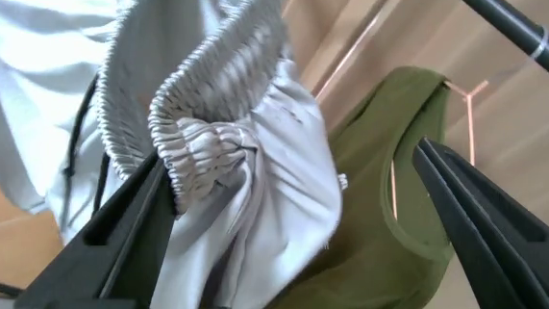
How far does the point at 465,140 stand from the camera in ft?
1.867

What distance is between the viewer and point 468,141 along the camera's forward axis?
1.854 ft

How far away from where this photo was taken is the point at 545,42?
28.0 cm

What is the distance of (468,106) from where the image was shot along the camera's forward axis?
0.541 meters

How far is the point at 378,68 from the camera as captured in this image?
651 millimetres

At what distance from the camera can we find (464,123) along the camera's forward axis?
1.840 ft
